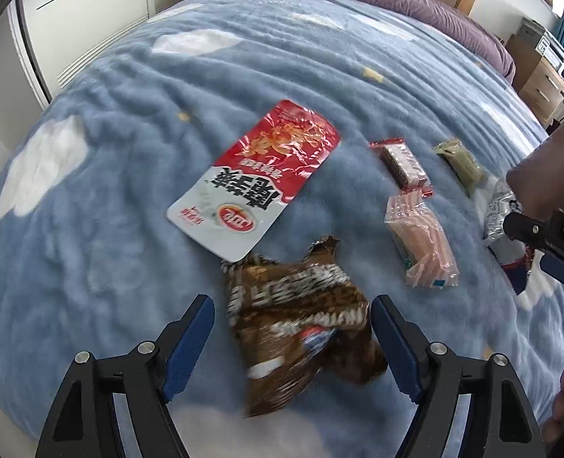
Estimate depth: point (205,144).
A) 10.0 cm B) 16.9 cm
B)
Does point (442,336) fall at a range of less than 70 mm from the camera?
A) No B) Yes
A)
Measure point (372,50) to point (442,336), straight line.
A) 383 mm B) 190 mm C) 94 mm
A)
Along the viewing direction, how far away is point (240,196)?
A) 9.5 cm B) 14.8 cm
B)
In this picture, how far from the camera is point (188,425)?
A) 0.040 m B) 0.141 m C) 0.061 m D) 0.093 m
D)
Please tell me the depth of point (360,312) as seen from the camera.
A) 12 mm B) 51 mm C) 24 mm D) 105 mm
D)
